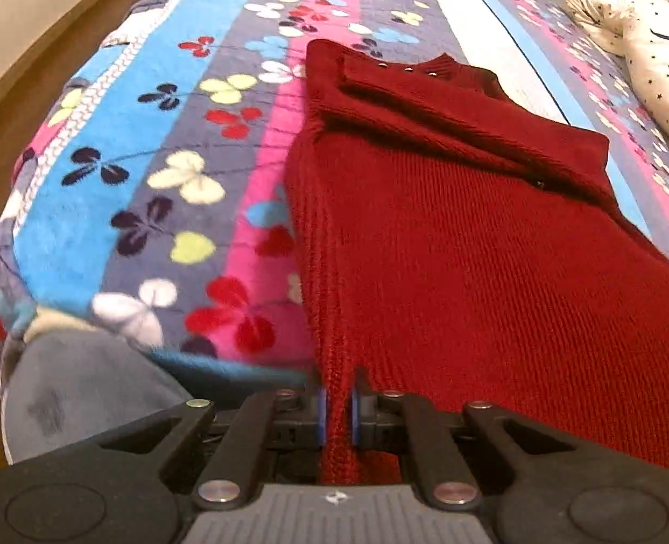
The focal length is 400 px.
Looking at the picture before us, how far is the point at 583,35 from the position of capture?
1.242m

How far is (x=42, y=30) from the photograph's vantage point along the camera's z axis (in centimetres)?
105.7

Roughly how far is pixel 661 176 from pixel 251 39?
0.953m

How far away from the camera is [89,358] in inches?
9.01

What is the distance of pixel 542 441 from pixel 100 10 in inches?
83.74

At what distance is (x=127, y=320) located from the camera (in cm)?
27.9

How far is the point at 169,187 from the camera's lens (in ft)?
1.130

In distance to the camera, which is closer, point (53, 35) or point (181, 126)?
point (181, 126)

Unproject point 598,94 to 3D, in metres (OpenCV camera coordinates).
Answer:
(0.729, -0.496, 0.854)

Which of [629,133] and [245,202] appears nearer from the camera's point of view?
[245,202]

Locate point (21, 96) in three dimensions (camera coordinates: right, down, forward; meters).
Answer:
(-1.112, -0.626, 0.994)

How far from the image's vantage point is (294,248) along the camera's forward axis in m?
0.352

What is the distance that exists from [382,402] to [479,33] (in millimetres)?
957

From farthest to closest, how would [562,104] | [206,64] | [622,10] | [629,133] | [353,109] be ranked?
[622,10]
[629,133]
[562,104]
[206,64]
[353,109]

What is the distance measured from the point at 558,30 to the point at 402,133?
132.6 cm

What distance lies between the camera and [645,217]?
0.560 metres

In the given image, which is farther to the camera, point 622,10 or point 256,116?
point 622,10

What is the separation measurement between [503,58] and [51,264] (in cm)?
88.6

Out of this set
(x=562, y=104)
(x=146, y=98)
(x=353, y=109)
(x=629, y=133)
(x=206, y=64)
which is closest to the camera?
(x=353, y=109)

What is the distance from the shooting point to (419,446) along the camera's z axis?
0.075 m

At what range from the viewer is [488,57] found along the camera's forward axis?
27.82 inches

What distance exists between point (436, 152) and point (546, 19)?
1.365 meters

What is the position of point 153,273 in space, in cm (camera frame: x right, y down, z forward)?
(-15.0, 0.1, 30.7)
